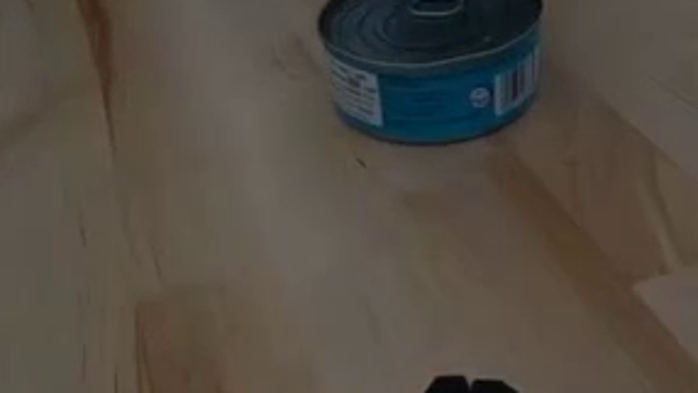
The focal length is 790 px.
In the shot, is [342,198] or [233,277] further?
[342,198]

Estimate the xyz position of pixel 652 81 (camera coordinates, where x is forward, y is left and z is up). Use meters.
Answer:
(0.311, -0.121, 0.045)

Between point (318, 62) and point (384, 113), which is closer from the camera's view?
point (384, 113)

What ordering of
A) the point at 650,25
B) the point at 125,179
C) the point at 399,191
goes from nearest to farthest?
the point at 399,191 < the point at 125,179 < the point at 650,25

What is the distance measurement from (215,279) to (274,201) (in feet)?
0.13

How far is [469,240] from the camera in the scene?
250 mm

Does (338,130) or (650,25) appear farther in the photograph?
(650,25)

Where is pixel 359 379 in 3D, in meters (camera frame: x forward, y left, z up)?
(0.212, -0.003, -0.050)

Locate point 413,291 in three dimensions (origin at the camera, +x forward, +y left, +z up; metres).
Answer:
(0.235, -0.020, -0.029)

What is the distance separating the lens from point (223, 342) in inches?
9.05

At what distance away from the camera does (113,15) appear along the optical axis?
1.403ft

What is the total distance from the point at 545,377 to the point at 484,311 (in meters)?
0.03

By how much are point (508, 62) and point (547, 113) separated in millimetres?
30

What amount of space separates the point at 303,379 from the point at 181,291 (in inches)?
2.23

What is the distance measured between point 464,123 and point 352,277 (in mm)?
80

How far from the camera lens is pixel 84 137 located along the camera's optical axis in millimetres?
334

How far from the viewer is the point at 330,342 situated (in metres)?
0.22

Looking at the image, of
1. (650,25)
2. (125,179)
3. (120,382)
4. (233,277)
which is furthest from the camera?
(650,25)

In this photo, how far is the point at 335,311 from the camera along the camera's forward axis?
9.22 inches

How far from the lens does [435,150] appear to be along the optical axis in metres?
0.29

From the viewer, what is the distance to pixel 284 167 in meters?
0.30

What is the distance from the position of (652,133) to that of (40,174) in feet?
0.76

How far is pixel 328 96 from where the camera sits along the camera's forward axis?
334mm
